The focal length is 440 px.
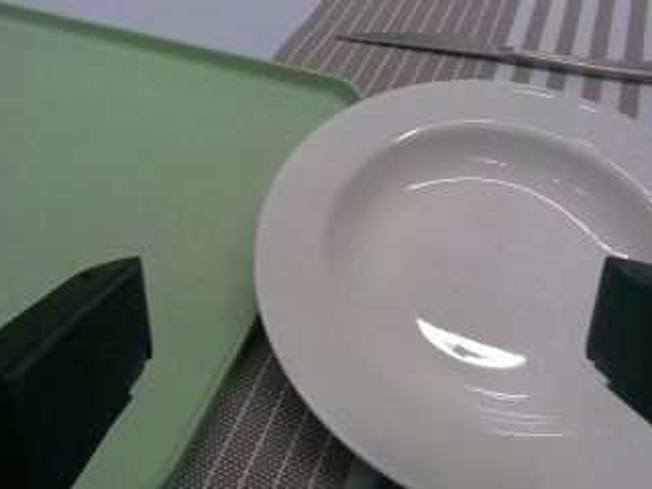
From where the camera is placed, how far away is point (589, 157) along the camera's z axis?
0.228 metres

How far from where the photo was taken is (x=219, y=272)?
227 mm

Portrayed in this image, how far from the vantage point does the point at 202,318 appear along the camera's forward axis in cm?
21.3

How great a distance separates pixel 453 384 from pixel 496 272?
0.201 ft

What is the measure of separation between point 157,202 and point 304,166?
93mm

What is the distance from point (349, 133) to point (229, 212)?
0.260 ft

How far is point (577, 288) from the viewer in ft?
0.684

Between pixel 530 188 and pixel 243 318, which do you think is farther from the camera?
pixel 530 188

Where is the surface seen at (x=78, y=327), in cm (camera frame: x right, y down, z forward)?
(-3.7, 1.2, 6.6)

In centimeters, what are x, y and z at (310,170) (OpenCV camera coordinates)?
(-0.8, -3.7, 22.3)

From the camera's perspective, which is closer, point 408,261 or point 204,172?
point 408,261

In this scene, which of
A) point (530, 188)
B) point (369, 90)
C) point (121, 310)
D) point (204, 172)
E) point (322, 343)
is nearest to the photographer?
point (121, 310)

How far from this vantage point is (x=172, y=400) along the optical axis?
0.633 feet

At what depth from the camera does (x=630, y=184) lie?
0.715 feet

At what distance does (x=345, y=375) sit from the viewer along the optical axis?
17.0 centimetres

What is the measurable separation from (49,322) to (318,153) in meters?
0.178

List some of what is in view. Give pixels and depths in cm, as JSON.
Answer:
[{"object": "plate", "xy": [506, 276], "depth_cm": 21.3}, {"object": "knife", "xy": [516, 56], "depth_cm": 31.1}, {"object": "tray", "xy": [47, 161], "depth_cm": 27.8}]

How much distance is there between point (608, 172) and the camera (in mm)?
223
